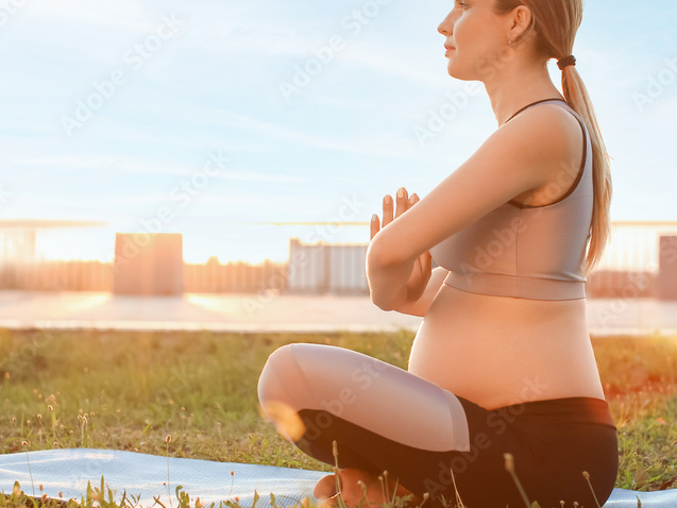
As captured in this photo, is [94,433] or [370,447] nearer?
[370,447]

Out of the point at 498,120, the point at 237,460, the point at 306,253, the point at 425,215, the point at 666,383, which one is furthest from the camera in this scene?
the point at 306,253

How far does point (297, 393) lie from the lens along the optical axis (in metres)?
2.14

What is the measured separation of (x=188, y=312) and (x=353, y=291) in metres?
5.01

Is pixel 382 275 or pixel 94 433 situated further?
pixel 94 433

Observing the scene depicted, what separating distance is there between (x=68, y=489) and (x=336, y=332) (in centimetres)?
513

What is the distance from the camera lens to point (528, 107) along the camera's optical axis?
2111 mm

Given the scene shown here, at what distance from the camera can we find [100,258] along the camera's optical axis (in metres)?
16.1

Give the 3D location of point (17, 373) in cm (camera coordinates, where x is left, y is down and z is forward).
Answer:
(259, 97, 628)

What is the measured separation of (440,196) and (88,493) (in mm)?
1509

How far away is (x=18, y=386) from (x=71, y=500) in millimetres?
3559

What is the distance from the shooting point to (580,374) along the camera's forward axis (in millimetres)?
2221

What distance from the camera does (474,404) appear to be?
217cm

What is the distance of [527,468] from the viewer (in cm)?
216

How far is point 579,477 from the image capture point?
7.24ft

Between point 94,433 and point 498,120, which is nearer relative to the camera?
point 498,120

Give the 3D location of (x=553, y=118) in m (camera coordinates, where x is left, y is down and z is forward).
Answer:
(-0.61, -0.38, 2.07)

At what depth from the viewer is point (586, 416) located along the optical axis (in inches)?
86.0

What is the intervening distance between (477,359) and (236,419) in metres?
2.83

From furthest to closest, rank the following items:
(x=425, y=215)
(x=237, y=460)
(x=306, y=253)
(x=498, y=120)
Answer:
1. (x=306, y=253)
2. (x=237, y=460)
3. (x=498, y=120)
4. (x=425, y=215)

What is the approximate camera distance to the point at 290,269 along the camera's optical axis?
15.9 metres

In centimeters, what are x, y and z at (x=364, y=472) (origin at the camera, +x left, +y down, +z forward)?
(-8, 68, 232)

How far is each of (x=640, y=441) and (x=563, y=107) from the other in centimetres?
238
